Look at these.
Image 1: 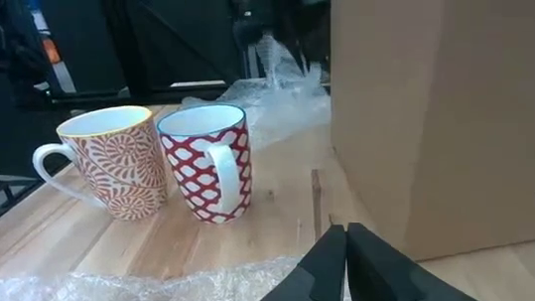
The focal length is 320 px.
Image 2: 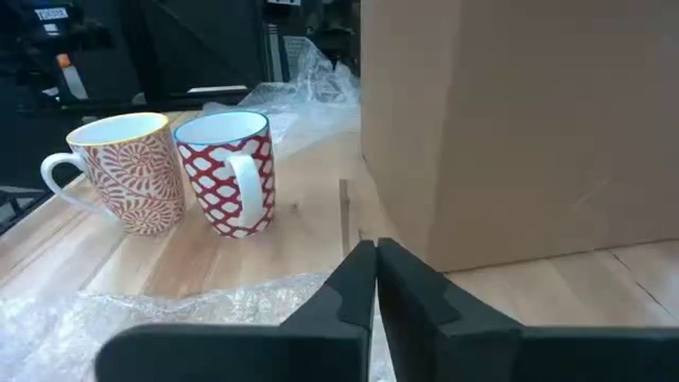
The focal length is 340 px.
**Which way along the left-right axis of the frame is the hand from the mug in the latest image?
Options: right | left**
right

